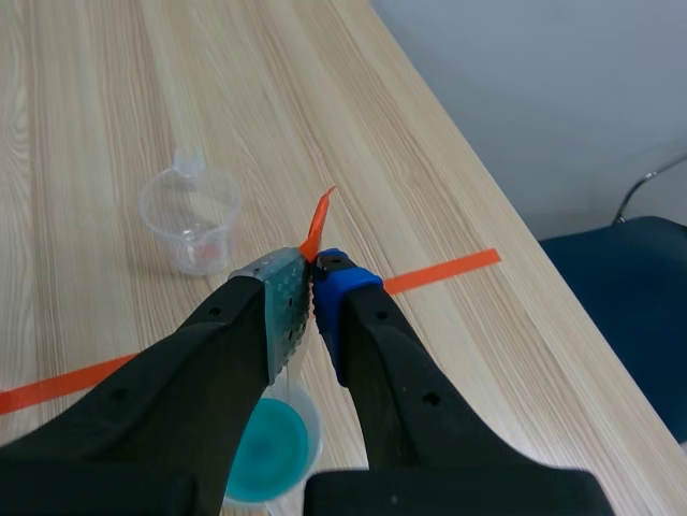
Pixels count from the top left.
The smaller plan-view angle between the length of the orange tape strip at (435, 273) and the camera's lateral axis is 21 deg.
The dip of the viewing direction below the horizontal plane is 59 deg.
